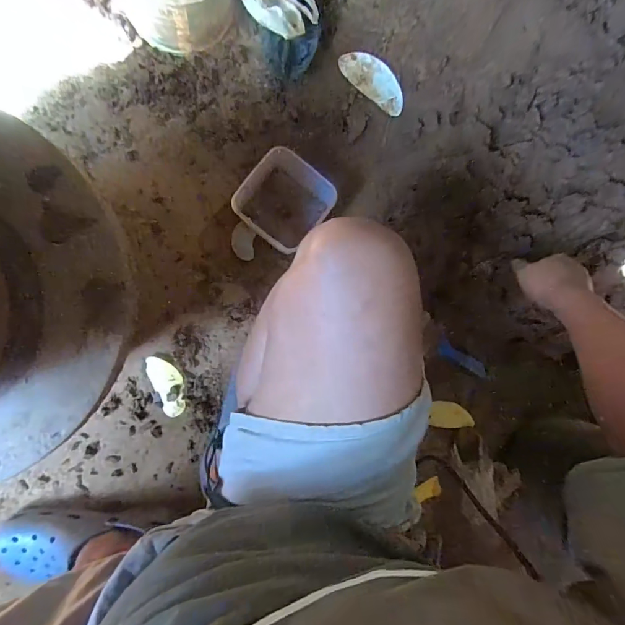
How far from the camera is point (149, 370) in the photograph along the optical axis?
671 mm

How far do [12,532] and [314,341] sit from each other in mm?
611

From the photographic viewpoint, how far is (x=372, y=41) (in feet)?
2.33

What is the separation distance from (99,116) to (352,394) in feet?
2.02

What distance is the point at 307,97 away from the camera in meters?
0.69

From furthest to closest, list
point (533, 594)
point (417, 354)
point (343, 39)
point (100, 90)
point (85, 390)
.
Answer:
point (343, 39) → point (100, 90) → point (85, 390) → point (417, 354) → point (533, 594)

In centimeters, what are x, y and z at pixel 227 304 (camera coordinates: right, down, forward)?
(-15.0, -1.5, 69.2)

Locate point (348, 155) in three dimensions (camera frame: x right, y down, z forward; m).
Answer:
(0.065, -0.281, 0.703)

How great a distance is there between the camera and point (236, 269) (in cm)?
69.1

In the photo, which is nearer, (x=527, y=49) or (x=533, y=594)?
(x=533, y=594)

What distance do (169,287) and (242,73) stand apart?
39.0 centimetres

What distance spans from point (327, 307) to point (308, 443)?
127 millimetres

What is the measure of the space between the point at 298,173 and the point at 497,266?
0.38m

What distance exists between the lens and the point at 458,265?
0.72 metres

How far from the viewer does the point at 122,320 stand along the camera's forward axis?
1.359 feet

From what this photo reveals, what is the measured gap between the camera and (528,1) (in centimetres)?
71.1

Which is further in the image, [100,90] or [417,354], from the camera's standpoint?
[100,90]

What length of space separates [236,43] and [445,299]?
1.935 feet

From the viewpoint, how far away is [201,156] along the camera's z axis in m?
0.67

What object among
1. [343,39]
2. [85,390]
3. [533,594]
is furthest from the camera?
[343,39]

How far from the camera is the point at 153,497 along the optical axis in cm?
68.4

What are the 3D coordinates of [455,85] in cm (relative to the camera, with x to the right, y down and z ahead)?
(26.6, -42.3, 72.9)
